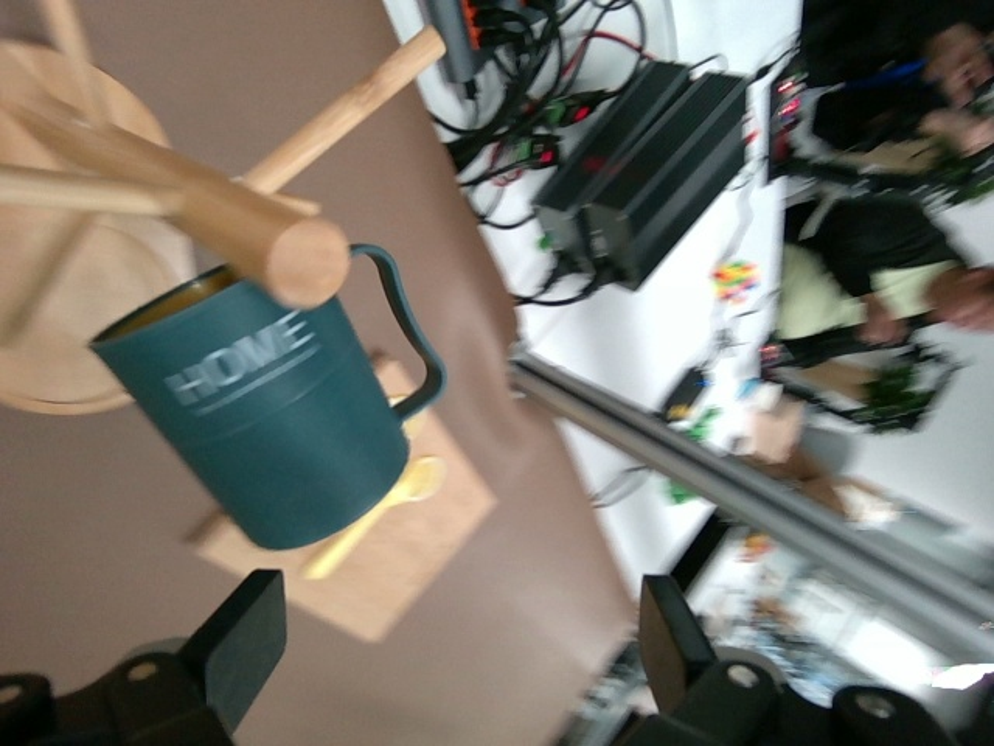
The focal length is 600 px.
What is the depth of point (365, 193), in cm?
50.2
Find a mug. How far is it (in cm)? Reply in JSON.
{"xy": [260, 389], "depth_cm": 18.6}
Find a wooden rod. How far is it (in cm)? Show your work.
Location: (305, 146)
Endpoints: (255, 187), (441, 35)
Apparent size = √((441 − 255)² + (187 − 35)²) = 240 px
True size ≈ 7.6 cm
Depth = focal length × true size ÷ apparent size = 600 × 7.6 ÷ 240 = 19.0 cm
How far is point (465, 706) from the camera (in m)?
1.082
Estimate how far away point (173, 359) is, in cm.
17.6
